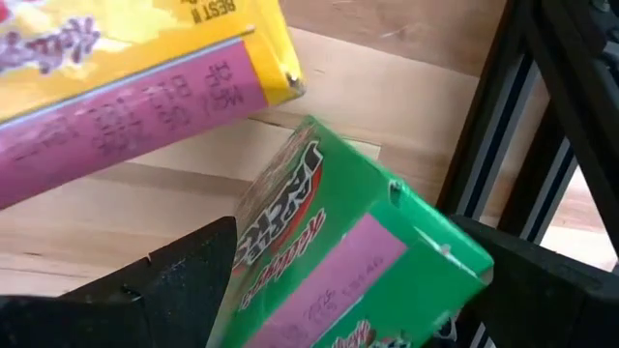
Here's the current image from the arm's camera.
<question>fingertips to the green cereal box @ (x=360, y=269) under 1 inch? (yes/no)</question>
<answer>No</answer>
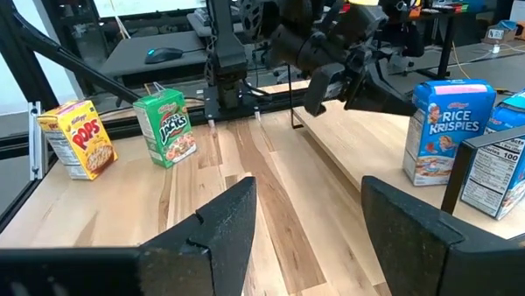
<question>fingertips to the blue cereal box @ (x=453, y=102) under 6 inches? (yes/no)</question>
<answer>No</answer>
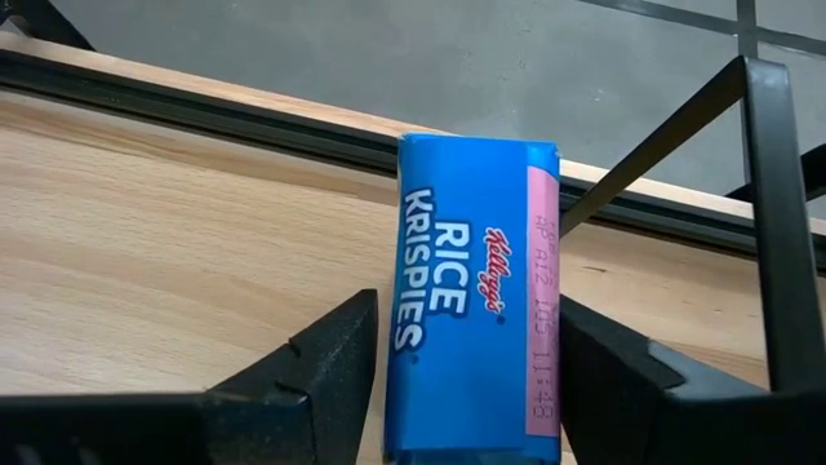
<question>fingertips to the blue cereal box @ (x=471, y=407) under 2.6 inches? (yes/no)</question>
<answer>Yes</answer>
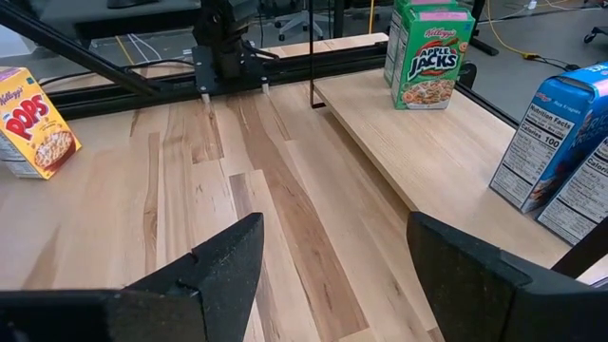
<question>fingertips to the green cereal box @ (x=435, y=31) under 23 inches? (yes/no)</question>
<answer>Yes</answer>
